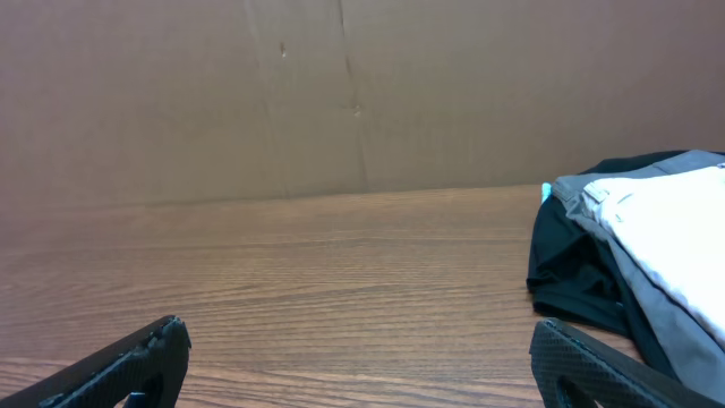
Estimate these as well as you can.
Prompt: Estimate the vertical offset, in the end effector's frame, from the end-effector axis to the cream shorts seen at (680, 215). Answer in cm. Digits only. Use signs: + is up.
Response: -8.0

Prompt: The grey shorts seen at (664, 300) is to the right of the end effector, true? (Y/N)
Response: Y

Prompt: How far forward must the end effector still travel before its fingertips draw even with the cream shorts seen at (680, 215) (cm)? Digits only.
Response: 23.3

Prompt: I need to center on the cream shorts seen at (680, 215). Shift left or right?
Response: right

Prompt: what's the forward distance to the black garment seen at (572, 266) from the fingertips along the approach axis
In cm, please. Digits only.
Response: 23.2

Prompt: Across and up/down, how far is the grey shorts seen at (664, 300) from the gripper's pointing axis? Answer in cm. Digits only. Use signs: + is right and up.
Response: 23.6, -11.6

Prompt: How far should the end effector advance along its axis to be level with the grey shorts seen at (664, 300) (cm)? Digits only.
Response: 15.5

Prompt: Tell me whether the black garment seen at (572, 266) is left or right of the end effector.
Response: right

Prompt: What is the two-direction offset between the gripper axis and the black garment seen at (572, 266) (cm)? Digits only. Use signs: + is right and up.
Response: 20.9, -13.7

